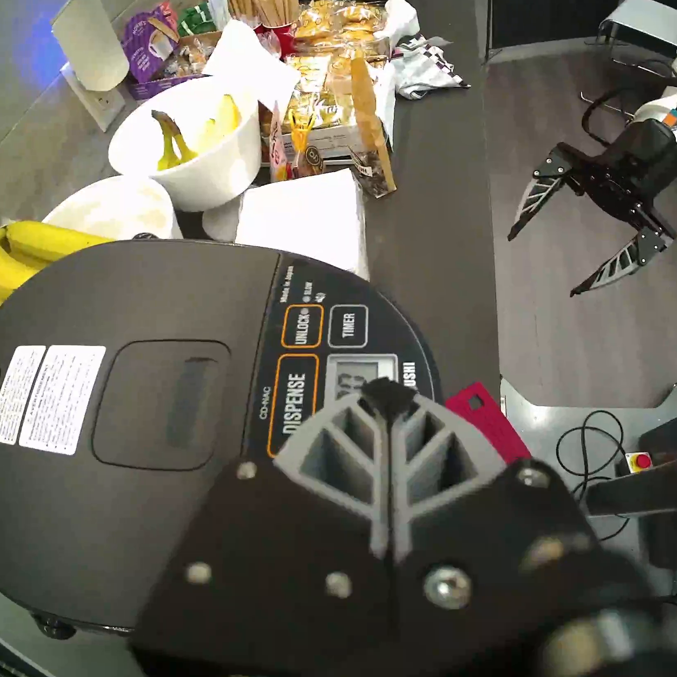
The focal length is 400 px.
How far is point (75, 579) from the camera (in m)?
0.130
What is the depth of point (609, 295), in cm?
145.3
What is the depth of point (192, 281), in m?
0.201
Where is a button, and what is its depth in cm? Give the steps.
Pixel: (347, 330)
Opposite edges: (348, 304), (348, 348)
Apparent span = 348 − 304 = 44 px
True span ≈ 2.1 cm
Depth = focal length × true span ÷ apparent span = 400 × 2.1 ÷ 44 = 19.1 cm
